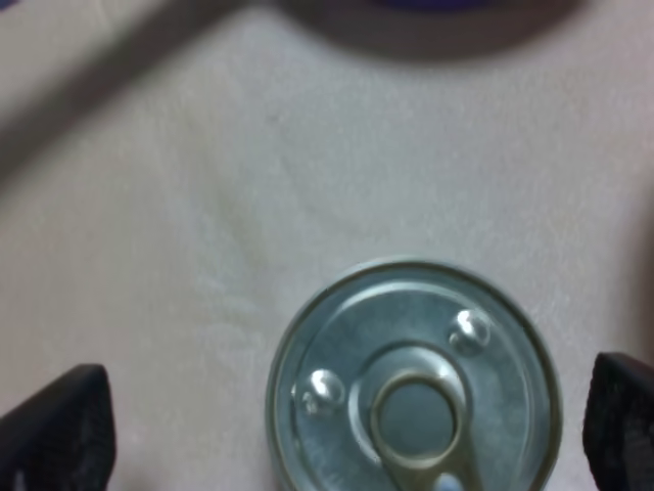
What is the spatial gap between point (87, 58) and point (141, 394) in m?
0.098

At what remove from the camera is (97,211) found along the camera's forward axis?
0.174 m

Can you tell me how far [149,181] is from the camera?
0.579ft

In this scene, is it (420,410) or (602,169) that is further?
(602,169)

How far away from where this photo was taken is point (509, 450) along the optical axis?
13.7 cm

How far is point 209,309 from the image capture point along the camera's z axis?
0.170 meters

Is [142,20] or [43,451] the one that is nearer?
[43,451]

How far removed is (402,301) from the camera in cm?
14.1

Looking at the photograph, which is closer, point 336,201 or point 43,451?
point 43,451

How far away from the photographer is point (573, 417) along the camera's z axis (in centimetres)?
16.9

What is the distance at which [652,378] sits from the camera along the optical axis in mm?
103

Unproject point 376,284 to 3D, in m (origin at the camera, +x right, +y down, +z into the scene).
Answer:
(0.012, 0.008, 0.142)

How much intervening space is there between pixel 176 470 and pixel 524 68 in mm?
153

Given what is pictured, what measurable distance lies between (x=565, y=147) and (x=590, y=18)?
0.144 feet

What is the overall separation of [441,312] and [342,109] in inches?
2.92

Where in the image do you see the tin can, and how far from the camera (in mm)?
(414, 380), 138 mm

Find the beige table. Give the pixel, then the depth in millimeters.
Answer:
(204, 184), 177 millimeters

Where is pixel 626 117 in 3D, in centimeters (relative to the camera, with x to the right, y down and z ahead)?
(9.1, -4.0, 18.8)

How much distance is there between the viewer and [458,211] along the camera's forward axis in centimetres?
18.0
